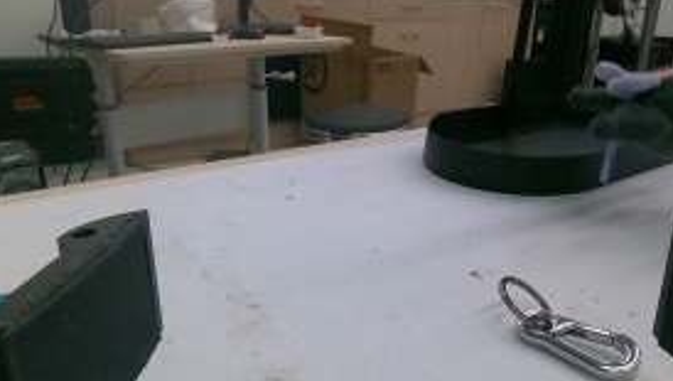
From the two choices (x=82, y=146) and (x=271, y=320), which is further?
(x=82, y=146)

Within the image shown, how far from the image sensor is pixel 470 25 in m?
3.16

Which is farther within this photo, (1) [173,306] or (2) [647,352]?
(1) [173,306]

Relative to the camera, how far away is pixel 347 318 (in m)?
0.24

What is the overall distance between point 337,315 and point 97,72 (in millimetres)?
1766

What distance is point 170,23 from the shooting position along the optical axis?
1.80 m

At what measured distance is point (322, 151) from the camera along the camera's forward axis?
49.8 centimetres

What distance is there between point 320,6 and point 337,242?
248.1 cm

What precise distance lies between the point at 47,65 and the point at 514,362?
2465 millimetres

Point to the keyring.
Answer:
(571, 328)

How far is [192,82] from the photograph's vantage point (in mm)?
2196

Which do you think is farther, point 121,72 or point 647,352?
point 121,72

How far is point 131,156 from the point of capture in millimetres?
2200

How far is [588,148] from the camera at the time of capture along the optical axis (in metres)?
0.51

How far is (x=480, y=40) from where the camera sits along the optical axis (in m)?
3.23

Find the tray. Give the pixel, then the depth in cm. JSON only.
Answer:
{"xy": [497, 158], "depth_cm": 38.7}

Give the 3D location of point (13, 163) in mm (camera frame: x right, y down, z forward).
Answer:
(-907, -75, 1523)

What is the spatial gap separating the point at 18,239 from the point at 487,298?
0.27m

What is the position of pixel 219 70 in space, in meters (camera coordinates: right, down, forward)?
(-0.482, -0.497, 2.241)
